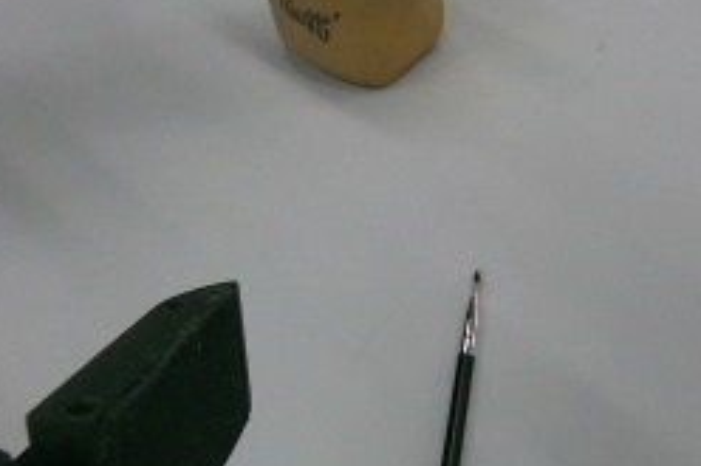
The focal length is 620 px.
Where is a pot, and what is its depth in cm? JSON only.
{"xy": [354, 7], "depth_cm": 26.0}
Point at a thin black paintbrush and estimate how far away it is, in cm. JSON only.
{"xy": [453, 450], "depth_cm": 19.2}
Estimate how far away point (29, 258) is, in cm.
24.1
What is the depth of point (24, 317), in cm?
22.6
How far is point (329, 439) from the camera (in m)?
0.20
